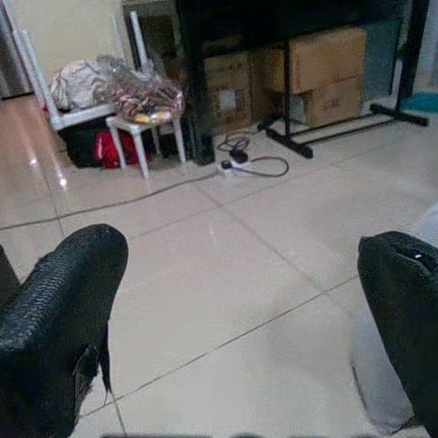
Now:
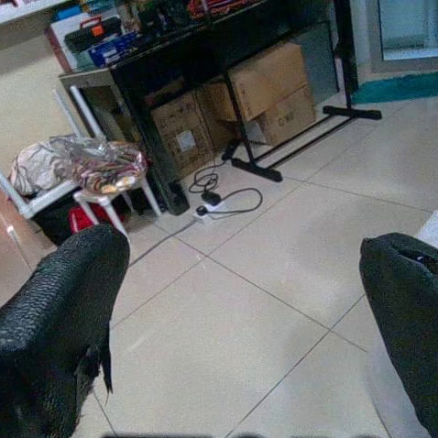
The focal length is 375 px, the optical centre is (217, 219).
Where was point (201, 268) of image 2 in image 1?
[212, 214]
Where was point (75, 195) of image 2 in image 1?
[108, 120]
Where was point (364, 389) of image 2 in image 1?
[344, 351]
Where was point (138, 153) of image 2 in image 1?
[180, 92]
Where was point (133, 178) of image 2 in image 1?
[168, 114]
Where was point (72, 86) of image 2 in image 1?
[133, 12]
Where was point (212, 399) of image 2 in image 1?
[192, 325]
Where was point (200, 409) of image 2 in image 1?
[178, 331]
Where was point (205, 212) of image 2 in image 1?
[230, 166]
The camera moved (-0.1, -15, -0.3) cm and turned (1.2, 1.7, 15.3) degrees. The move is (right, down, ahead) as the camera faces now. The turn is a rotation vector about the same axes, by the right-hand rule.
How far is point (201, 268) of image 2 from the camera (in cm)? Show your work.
Same point in image 1: (212, 214)
Lens distortion: small
Corrected for the turn = (212, 214) rotated by (-1.2, -1.7, -15.3) degrees = (201, 225)
Parallax in y = 225 - 268 = -43 px
Pixels from centre = 225 - 219 = 6 px
Depth = (focal length * move down - pixels from centre * move ahead) / parallax = (375 * (-15) - 6 * (-0.3)) / (-43) = (-5625 - (-1.8)) / (-43) = -5623.2 / (-43) = 130.8 cm
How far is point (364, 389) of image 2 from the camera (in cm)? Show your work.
Same point in image 1: (344, 351)
Lens distortion: small
Corrected for the turn = (344, 351) rotated by (-1.2, -1.7, -15.3) degrees = (364, 322)
Parallax in y = 322 - 389 = -67 px
Pixels from centre = 322 - 219 = 103 px
Depth = (focal length * move down - pixels from centre * move ahead) / parallax = (375 * (-15) - 103 * (-0.3)) / (-67) = (-5625 - (-30.9)) / (-67) = -5594.1 / (-67) = 83.5 cm
